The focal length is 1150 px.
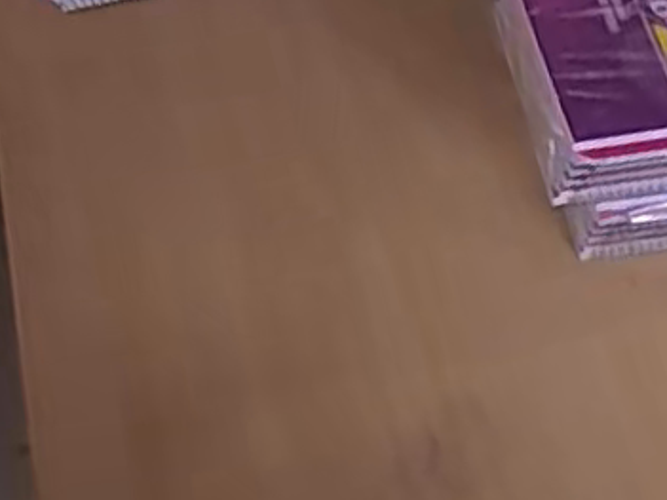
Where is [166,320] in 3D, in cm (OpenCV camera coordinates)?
(-10.3, 4.3, 71.3)

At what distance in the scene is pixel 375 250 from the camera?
763mm

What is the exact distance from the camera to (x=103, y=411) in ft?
2.244

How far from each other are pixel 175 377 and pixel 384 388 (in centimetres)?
12.6

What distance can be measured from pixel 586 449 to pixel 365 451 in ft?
0.399

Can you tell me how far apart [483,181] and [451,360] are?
0.168 m

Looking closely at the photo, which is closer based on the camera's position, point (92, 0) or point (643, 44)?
point (643, 44)

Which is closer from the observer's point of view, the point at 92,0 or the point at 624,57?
the point at 624,57

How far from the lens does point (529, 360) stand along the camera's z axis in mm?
674

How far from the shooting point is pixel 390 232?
77.5 cm

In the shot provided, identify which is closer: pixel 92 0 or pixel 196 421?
pixel 196 421

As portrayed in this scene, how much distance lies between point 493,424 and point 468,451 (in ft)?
0.068

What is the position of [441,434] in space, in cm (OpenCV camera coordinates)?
(6.1, 10.3, 65.3)

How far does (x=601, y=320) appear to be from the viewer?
27.10 inches

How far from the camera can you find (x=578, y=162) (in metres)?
0.648

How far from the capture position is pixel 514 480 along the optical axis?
0.641 metres

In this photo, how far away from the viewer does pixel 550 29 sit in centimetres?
68.4

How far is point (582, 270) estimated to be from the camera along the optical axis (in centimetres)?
74.2

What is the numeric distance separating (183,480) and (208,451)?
21 mm

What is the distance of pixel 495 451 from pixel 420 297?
0.128 m

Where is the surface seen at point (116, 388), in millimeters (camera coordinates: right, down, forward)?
(-129, 82, 691)
